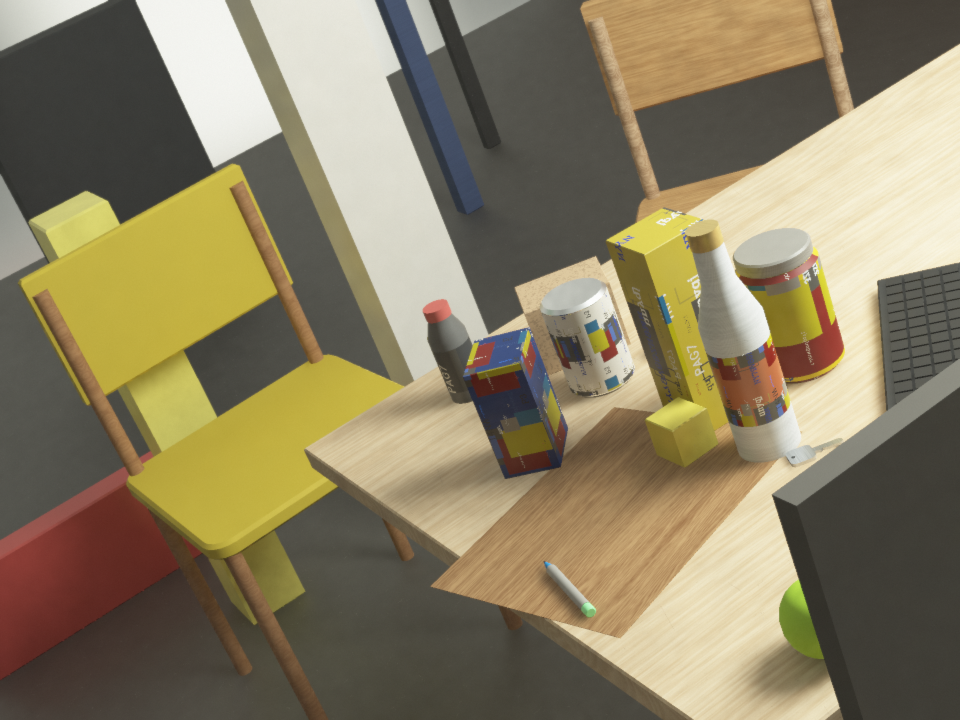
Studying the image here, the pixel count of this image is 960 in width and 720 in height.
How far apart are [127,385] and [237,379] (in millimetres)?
1311

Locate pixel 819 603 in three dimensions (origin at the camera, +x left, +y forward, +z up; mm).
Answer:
(-186, 815, -134)

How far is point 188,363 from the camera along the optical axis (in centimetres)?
268.5

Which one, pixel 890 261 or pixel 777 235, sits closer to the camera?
pixel 777 235

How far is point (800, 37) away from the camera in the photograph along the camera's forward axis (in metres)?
2.61

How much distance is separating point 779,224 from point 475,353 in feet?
1.66

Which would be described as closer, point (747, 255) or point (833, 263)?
point (747, 255)

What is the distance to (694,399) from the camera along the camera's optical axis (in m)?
1.42

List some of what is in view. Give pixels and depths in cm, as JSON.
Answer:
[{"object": "box", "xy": [516, 403], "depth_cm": 145.5}, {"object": "pen", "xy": [570, 590], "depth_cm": 128.6}]

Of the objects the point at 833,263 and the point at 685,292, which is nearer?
the point at 685,292

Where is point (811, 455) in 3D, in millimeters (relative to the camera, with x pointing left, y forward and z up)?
(-300, 1346, -87)

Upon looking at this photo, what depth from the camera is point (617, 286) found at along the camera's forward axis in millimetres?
1802

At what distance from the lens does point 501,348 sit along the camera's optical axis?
1472 millimetres

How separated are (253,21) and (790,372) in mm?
1332

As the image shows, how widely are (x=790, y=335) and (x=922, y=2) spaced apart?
3.53 meters

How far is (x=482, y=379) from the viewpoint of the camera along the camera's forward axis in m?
1.45

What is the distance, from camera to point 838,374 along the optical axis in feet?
4.78

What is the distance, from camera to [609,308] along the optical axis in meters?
1.55
